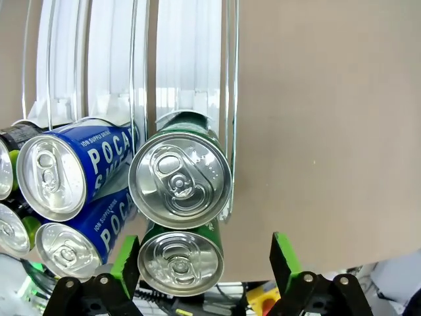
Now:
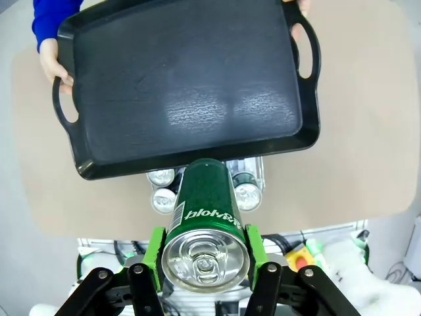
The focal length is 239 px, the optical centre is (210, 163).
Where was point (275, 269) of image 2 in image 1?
on the gripper
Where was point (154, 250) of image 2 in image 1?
on the gripper
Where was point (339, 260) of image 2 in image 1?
hidden
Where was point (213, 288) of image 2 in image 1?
moved
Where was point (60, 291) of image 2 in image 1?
out of view
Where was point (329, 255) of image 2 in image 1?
hidden
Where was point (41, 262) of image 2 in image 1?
out of view
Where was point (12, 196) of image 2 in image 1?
out of view
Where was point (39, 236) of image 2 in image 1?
out of view
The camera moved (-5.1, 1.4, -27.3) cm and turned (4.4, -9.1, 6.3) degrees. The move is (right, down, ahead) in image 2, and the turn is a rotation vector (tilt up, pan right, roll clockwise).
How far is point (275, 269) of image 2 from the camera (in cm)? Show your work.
In image 1: it moves with the camera, so can't triangulate
Estimated depth ≈ 9.7 cm
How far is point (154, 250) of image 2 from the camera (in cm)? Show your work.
In image 1: it moves with the camera, so can't triangulate
Estimated depth ≈ 11.3 cm
